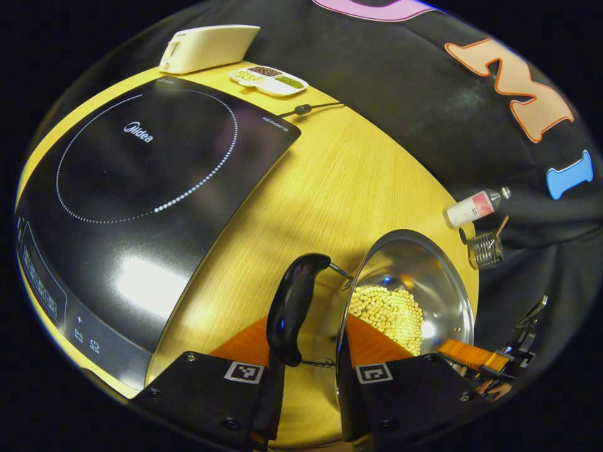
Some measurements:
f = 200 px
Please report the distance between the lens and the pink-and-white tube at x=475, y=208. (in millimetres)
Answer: That's 311 mm.
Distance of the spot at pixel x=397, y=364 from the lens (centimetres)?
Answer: Estimated at 5.7 cm.
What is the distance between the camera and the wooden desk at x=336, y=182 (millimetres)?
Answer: It's roughly 265 mm from the lens.
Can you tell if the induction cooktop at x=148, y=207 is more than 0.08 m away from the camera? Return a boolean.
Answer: True
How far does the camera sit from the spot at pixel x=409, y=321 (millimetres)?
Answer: Roughly 201 mm.
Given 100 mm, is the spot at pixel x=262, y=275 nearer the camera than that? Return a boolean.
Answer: False
